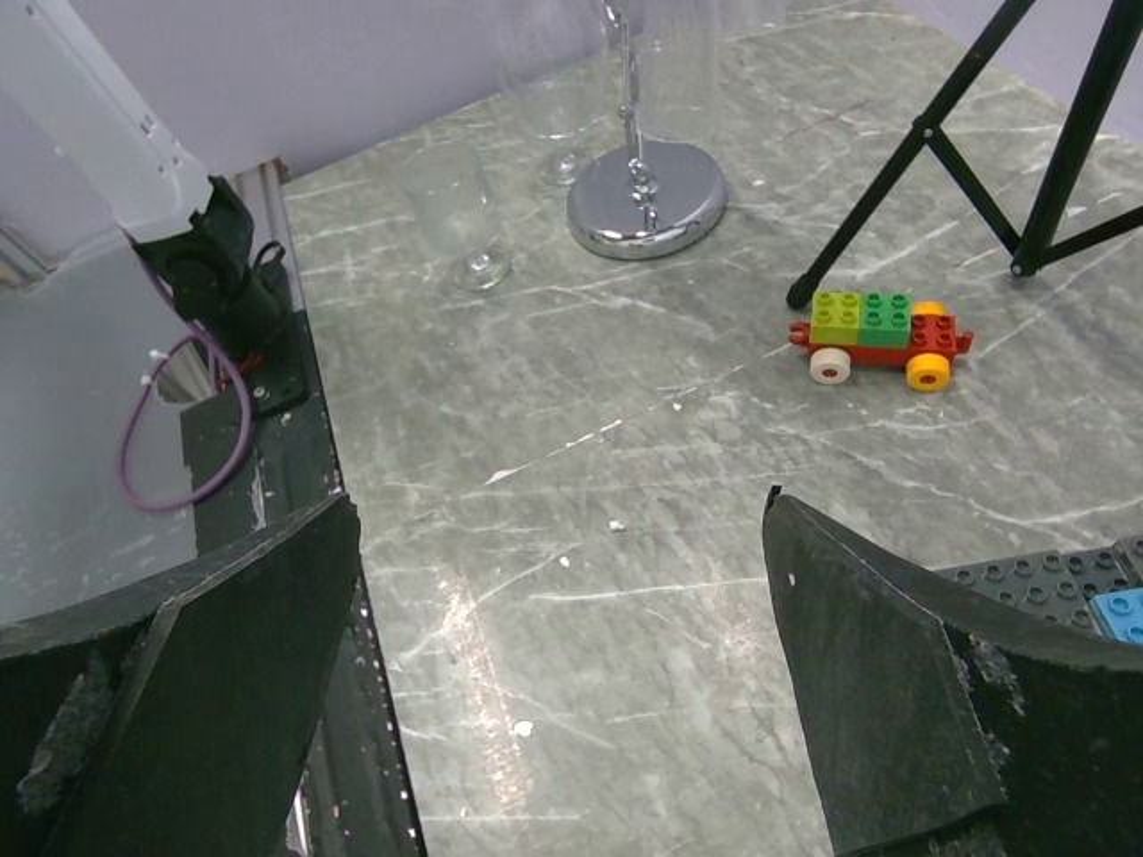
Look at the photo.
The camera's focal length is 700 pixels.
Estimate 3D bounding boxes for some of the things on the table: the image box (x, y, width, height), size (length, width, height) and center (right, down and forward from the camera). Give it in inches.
- toy brick car: [789, 293, 184, 98]; [4.4, 2.2, 2.0]; [8.4, -2.3, 19.0] in

